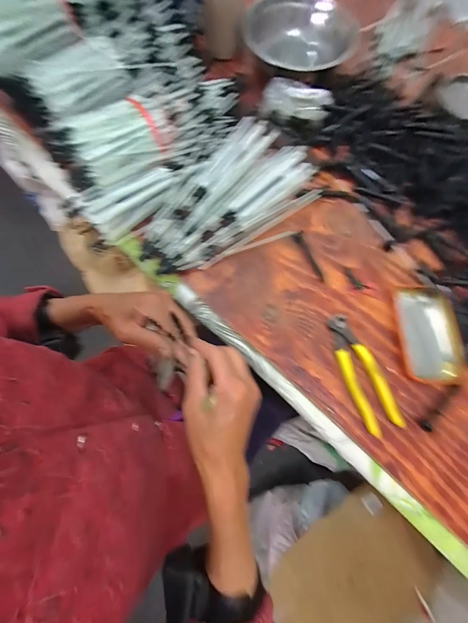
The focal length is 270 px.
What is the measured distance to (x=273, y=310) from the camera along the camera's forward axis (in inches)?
16.39

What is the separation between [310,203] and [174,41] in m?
0.39

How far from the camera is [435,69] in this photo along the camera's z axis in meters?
0.61

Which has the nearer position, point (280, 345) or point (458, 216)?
point (280, 345)

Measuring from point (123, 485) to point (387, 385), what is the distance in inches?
13.92

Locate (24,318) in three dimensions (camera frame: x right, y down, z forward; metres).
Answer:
(-0.298, 0.010, 0.377)

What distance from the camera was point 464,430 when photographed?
370mm

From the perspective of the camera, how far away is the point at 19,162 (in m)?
0.66

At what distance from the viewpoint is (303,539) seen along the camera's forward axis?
705mm

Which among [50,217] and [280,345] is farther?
[50,217]

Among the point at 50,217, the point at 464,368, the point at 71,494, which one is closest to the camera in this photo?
the point at 71,494

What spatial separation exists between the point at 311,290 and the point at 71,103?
1.684 feet

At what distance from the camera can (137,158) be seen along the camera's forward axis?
1.391 ft

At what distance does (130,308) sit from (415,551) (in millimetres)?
904

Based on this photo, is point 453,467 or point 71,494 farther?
point 453,467

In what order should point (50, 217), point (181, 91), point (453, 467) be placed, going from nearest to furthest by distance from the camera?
point (453, 467) → point (181, 91) → point (50, 217)

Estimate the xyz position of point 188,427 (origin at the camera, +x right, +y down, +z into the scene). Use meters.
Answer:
(-0.044, 0.112, 0.257)

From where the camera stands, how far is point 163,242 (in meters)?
0.42

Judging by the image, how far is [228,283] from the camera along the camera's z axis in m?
0.43

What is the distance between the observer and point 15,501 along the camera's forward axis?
0.530ft

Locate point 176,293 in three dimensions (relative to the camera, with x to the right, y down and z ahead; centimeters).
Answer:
(-9.5, -3.0, 44.3)

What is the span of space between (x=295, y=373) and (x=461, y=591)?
0.81m

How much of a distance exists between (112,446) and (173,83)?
1.791 feet
